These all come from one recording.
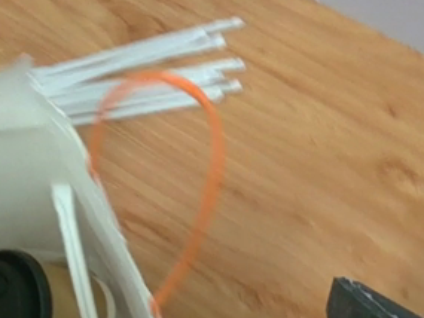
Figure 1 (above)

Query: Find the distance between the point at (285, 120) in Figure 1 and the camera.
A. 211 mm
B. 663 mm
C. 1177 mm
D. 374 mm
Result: B.
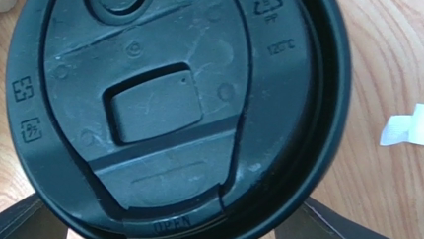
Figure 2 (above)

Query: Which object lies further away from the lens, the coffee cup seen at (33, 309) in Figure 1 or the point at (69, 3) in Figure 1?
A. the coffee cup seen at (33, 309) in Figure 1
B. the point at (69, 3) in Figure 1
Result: B.
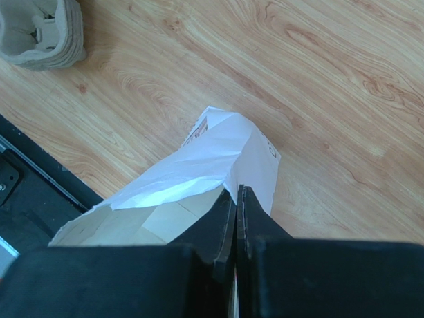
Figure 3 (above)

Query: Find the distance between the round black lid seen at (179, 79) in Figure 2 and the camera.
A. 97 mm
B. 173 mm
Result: A.
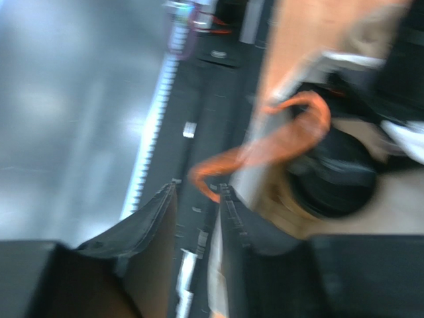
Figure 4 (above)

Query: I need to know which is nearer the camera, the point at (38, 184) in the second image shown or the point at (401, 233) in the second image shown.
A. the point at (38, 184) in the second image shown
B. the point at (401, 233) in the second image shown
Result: A.
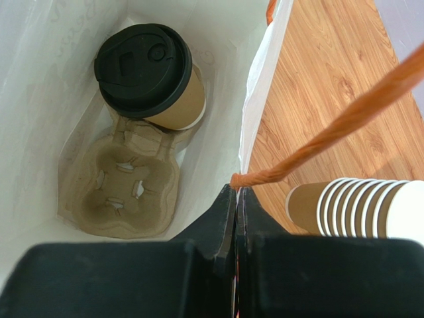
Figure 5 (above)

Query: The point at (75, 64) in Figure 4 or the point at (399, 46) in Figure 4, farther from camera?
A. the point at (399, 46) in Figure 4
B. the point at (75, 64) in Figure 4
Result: B.
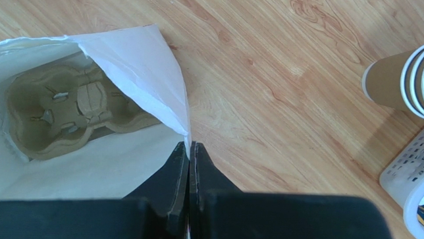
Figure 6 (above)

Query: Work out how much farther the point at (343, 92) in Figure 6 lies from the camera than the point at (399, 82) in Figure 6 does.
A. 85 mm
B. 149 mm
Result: A.
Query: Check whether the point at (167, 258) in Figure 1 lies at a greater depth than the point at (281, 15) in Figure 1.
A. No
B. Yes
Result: A.
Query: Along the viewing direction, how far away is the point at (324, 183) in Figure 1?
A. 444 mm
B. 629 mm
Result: B.
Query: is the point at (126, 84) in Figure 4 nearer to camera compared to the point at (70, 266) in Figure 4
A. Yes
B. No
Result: B.
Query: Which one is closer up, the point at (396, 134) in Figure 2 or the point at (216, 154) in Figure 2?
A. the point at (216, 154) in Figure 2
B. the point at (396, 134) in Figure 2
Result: A.
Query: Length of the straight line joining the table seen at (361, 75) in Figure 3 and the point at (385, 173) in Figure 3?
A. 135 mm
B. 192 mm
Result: A.
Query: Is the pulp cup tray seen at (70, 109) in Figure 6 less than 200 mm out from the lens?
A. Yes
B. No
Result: B.
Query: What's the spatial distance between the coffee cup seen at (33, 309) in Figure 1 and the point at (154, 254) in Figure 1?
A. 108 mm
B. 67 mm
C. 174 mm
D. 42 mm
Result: C.
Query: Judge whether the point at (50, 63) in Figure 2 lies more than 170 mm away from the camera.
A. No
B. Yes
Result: A.
